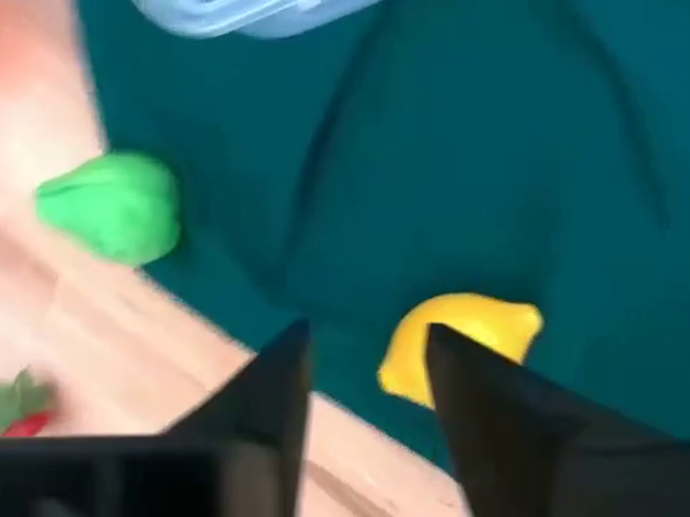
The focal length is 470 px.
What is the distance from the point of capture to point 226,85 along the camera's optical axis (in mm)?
212

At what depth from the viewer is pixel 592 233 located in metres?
0.188

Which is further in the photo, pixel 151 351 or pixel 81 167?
pixel 151 351

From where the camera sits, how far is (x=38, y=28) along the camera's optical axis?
24.3 cm

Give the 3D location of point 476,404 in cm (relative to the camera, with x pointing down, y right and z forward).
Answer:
(2.6, 2.3, 8.3)

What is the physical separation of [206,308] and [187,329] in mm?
22

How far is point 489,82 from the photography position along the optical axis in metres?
0.188

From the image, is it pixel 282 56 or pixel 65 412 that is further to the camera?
pixel 65 412

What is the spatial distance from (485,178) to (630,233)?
2.27 inches

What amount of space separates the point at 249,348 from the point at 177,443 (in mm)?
199

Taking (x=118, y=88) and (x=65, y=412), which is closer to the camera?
(x=118, y=88)

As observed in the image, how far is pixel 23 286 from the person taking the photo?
10.48 inches

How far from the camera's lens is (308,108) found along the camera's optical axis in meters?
0.203

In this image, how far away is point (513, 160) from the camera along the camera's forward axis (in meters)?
0.192

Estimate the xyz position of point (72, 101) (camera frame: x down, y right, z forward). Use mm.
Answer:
(-85, -147, 243)

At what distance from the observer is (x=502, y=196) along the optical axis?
0.638 feet

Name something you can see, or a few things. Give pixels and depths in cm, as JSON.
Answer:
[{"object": "lemon", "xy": [470, 316], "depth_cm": 17.9}]

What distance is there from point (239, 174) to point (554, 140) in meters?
0.133
